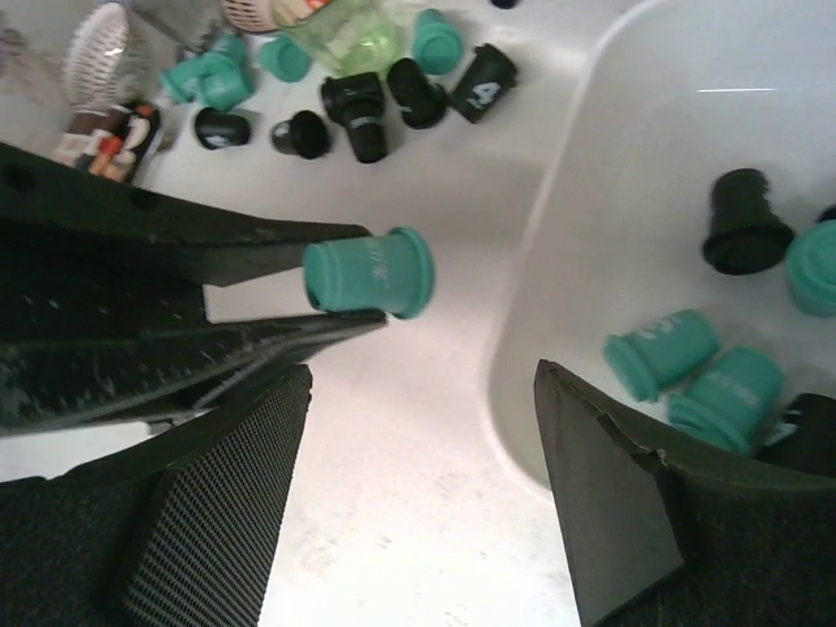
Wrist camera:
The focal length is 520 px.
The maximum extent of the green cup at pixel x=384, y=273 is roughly 4.7 cm.
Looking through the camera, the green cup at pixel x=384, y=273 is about 18.3 cm away.
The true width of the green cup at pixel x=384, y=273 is 2.6 cm.
